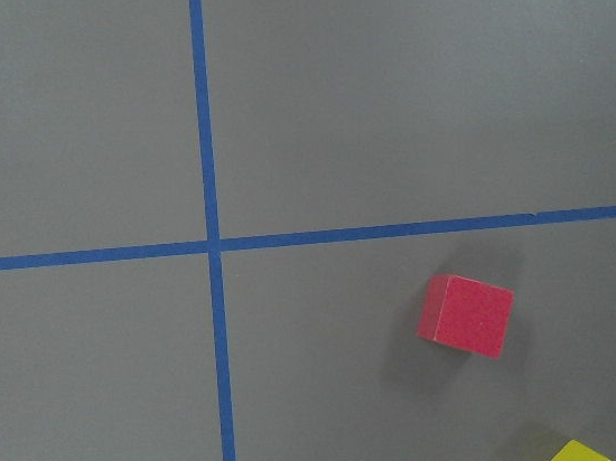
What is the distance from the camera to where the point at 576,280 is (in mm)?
438

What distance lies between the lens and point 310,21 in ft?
1.45

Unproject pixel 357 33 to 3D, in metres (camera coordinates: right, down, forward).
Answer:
(0.042, -0.167, 0.443)

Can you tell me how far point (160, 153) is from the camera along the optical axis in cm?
42.2

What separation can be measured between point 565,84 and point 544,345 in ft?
0.73

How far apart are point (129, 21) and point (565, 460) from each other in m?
0.50

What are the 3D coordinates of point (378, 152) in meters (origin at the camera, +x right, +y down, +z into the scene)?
(0.058, -0.065, 0.435)

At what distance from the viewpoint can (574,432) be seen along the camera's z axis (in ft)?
1.40

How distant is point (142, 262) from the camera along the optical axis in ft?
1.36

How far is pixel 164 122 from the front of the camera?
0.42 m

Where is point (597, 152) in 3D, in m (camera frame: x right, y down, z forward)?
(0.246, -0.066, 0.449)

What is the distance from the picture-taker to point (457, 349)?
426mm

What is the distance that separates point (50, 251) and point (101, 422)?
141 mm

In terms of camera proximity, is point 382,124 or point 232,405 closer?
point 232,405

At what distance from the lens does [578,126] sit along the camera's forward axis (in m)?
0.45

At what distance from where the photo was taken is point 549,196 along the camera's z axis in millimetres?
443

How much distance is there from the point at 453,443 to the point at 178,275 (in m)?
0.26

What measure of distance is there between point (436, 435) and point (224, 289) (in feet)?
0.68

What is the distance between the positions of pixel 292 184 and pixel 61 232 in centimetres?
19.0

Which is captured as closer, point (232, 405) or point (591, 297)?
point (232, 405)
